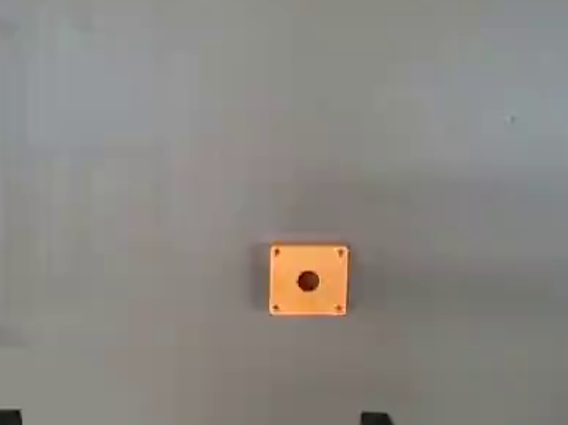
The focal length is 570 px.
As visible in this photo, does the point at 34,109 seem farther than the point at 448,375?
No

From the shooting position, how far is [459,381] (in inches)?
25.44

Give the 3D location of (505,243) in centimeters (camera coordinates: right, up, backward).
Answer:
(23.4, -3.3, -63.2)

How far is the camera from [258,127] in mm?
589

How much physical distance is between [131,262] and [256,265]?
13.3 centimetres

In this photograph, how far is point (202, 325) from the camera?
608mm

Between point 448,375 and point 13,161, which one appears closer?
point 13,161

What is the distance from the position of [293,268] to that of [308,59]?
211 mm

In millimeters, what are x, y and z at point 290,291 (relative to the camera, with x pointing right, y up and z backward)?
(6, -81, -581)

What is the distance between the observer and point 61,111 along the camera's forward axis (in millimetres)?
565

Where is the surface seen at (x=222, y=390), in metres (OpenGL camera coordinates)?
(-0.068, -0.197, -0.620)

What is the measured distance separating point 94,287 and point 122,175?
12.4 centimetres

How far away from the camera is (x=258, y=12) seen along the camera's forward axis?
575 mm

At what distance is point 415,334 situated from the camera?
0.634m

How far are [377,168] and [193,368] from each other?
0.955 ft

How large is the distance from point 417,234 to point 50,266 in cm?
39.0

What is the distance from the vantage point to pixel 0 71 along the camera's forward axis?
1.815ft

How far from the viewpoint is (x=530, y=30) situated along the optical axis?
1.988ft

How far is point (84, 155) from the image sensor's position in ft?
1.879

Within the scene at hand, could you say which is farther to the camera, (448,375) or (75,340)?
(448,375)

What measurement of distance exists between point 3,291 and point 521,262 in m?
0.556
